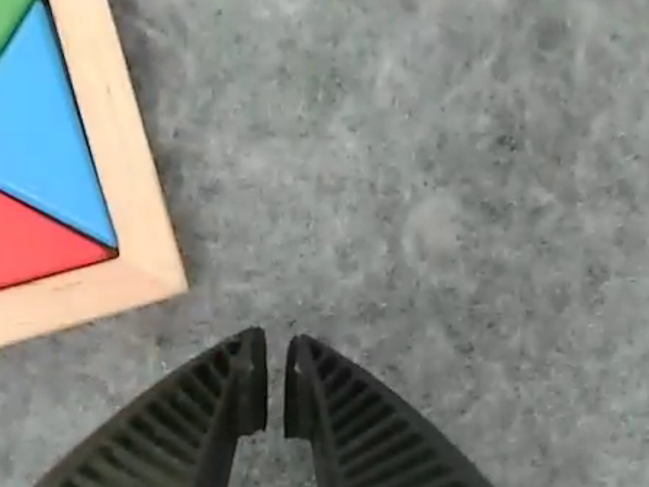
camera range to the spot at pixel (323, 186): 5.7 inches
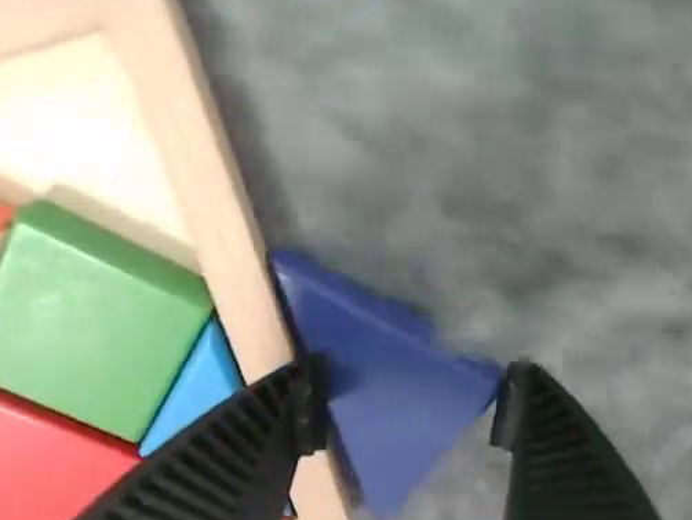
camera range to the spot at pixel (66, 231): 4.8 inches
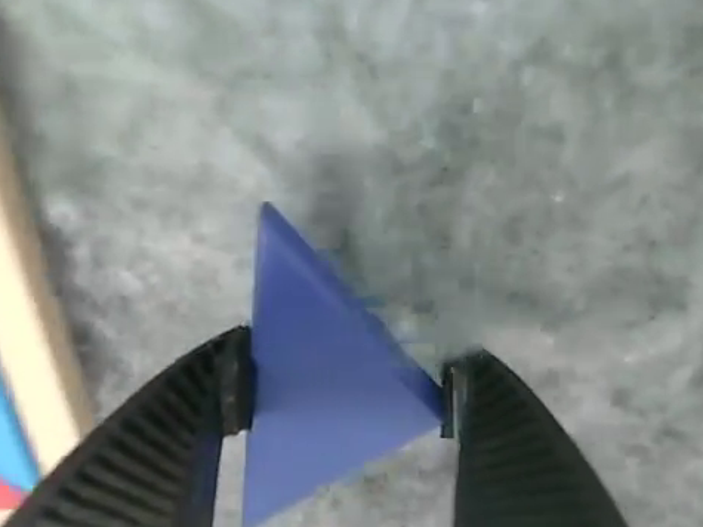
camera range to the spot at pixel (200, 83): 4.5 inches
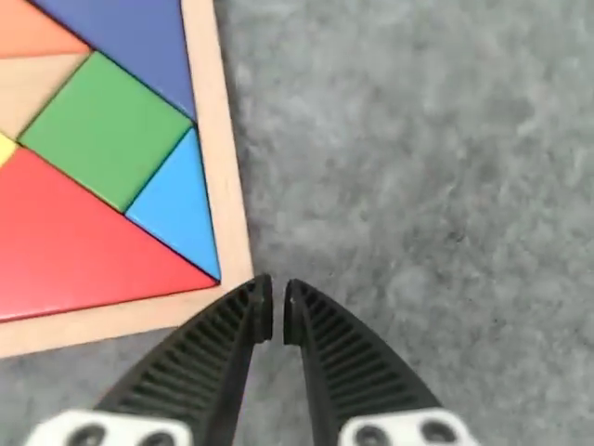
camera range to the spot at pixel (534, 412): 6.5 inches
